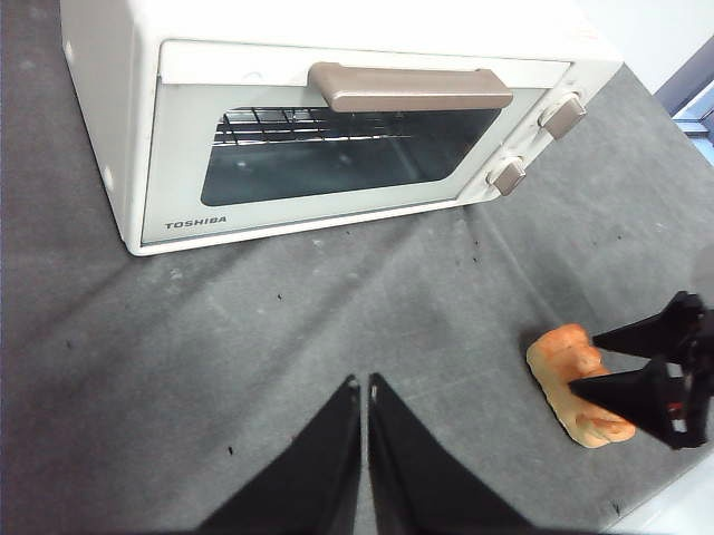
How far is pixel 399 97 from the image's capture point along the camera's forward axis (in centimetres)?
27.3

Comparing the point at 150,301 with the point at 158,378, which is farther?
the point at 150,301

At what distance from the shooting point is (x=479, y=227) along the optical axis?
0.545 m

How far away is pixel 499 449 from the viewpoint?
406mm

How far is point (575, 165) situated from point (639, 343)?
0.337m

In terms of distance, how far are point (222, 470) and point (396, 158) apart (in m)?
0.291

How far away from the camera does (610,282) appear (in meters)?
0.589

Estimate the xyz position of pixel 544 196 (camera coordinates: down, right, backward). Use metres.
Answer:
(-0.089, 0.222, -0.629)

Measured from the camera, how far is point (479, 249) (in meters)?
0.526

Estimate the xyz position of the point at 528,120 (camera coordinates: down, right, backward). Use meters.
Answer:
(-0.121, 0.133, -0.417)

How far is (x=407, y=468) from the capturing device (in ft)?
0.255

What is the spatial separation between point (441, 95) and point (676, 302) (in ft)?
0.882

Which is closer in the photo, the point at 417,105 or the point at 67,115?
the point at 417,105

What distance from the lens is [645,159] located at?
797 millimetres

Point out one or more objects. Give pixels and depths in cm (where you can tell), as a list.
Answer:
- oven [336, 112]
- bread [571, 373]: 42.4 cm

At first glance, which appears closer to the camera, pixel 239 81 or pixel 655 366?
pixel 239 81

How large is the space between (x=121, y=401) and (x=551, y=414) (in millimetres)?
344

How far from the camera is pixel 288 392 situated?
1.180 ft
